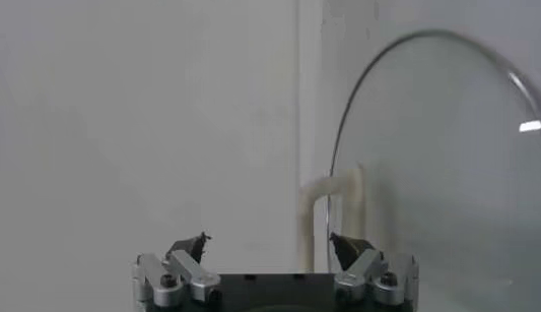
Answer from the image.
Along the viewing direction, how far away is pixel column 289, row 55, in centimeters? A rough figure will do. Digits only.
61

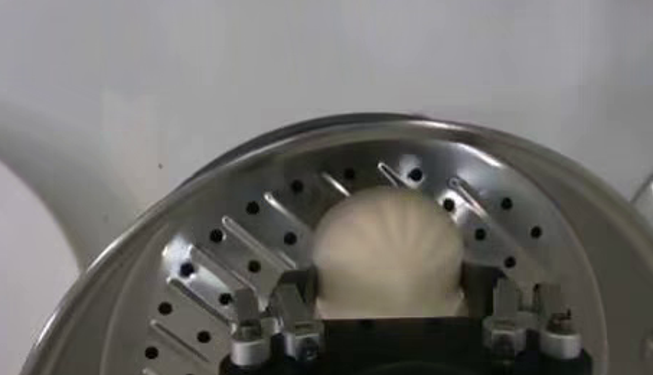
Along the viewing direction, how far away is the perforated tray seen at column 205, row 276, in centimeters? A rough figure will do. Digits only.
25

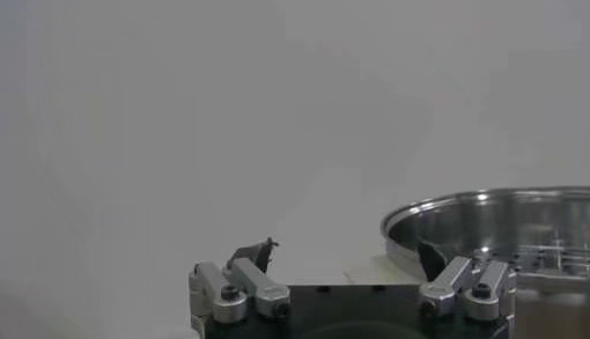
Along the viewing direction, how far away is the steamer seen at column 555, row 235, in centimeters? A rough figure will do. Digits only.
41

